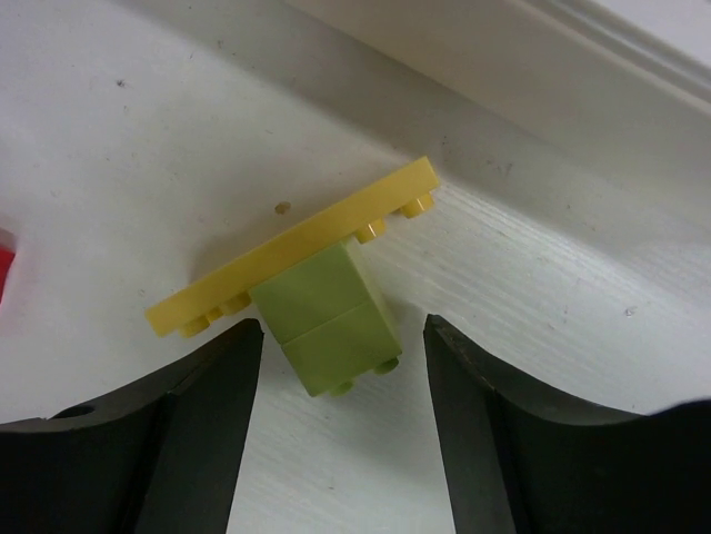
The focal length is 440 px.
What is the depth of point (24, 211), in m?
0.159
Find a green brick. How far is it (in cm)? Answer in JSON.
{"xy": [330, 314], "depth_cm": 12.9}
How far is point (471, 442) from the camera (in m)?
0.089
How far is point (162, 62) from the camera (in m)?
0.149
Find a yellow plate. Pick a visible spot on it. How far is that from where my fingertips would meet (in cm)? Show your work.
Where the fingertips would meet: pixel (342, 327), depth ≈ 14.9 cm
Yellow plate: pixel (287, 245), depth ≈ 12.7 cm
Forward = object depth − fingertip depth = 12.7 − 14.9 = -2.2 cm
Right of the fingertips ≈ -1.5 cm
Down from the fingertips ≈ -2.6 cm
Distance = √(forward² + right² + down²) = √((-2.2)² + (-1.5)² + (-2.6)²) = 3.7 cm
